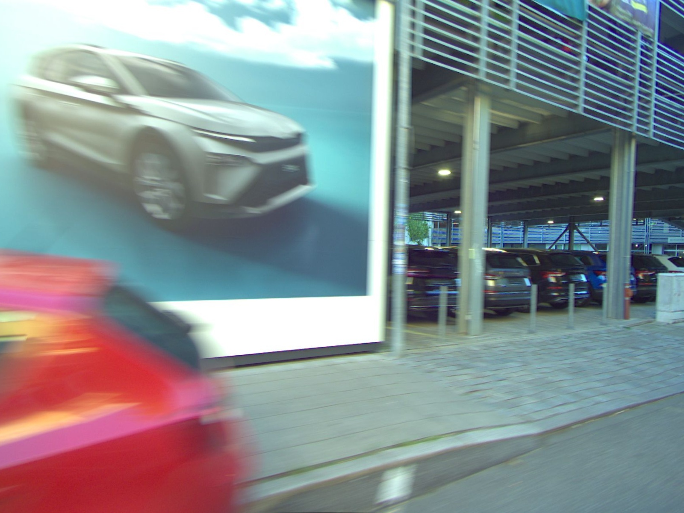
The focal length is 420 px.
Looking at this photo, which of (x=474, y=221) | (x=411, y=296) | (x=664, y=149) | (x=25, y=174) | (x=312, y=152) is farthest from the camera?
(x=664, y=149)

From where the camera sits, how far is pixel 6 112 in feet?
12.4

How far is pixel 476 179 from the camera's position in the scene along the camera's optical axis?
7.77 metres

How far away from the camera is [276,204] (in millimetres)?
5259

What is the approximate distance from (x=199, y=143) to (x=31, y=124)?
5.13ft

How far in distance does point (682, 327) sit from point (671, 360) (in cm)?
370

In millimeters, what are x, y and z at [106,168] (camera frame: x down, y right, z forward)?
(-853, -2379, 4173)

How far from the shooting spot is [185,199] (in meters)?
4.64

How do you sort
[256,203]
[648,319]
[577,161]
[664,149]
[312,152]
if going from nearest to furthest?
[256,203], [312,152], [648,319], [664,149], [577,161]

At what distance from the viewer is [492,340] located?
7.23m

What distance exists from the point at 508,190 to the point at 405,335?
20.8 m

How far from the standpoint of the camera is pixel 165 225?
14.9 feet

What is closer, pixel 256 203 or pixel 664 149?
pixel 256 203

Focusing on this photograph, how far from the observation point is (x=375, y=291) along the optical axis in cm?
597

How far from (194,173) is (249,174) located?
25.2 inches

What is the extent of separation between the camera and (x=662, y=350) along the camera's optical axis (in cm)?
719

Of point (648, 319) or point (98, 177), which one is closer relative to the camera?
point (98, 177)

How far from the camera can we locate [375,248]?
598 cm

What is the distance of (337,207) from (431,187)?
61.2 feet

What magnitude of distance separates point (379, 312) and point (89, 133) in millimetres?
4265

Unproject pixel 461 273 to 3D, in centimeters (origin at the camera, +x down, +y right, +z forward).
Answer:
(31, 225, 806)

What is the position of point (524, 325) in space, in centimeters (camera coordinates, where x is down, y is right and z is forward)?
(136, 376, 881)

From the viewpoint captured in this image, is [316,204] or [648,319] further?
[648,319]
